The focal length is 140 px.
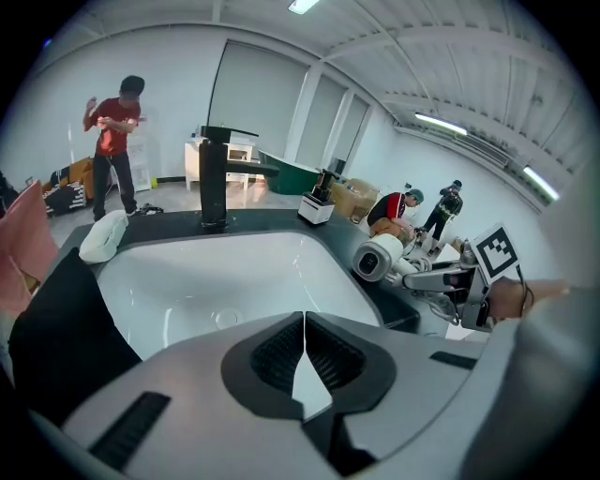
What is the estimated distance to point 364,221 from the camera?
2696 mm

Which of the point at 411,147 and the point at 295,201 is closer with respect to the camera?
the point at 295,201

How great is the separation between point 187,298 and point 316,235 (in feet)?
0.953

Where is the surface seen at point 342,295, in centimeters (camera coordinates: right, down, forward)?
(7.2, 9.7, 24.4)

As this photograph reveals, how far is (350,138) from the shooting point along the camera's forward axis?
122.22 inches

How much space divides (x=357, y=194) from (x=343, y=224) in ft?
7.623

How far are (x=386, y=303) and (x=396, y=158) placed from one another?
197.53 inches

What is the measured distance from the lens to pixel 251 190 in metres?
2.349

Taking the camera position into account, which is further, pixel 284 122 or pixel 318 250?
pixel 284 122

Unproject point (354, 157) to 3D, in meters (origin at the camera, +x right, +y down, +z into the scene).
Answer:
(1.372, -2.247, 3.335)

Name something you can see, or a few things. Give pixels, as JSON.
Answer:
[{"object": "dryer", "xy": [380, 260]}]

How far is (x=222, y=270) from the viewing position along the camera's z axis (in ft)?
0.694

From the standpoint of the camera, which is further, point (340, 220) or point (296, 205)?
point (296, 205)

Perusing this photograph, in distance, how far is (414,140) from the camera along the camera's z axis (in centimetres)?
292.8

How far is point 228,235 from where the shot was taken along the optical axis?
0.263 meters

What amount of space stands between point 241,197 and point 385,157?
443.9 centimetres

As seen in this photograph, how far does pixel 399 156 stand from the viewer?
11.229 feet

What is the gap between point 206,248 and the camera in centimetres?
22.7
